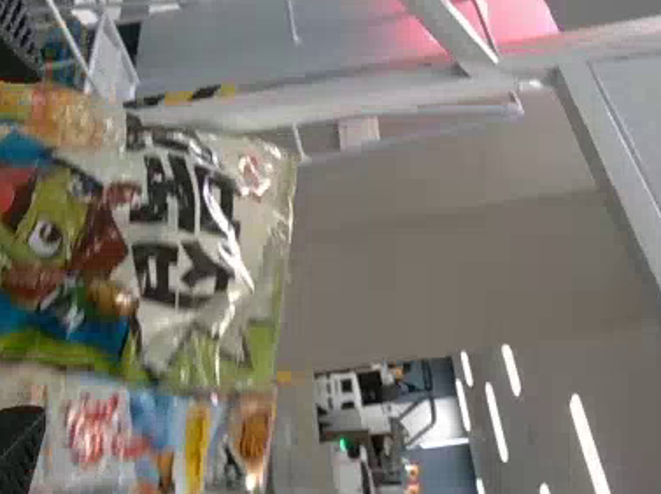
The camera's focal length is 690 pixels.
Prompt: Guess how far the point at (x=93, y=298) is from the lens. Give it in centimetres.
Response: 23.1 cm.

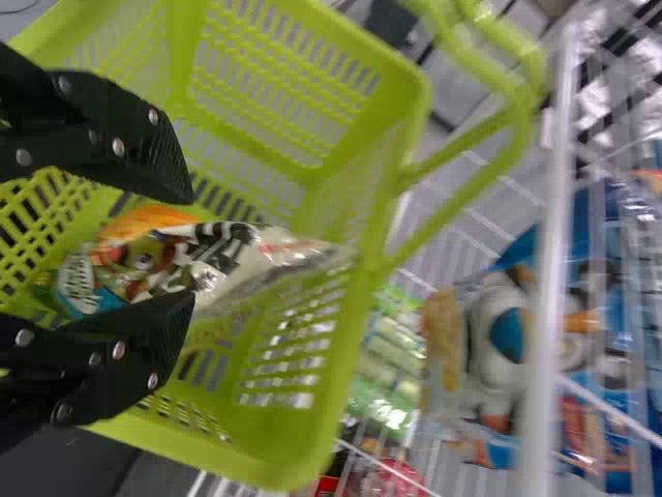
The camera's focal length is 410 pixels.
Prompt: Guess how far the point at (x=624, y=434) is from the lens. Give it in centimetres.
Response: 28.1 cm.

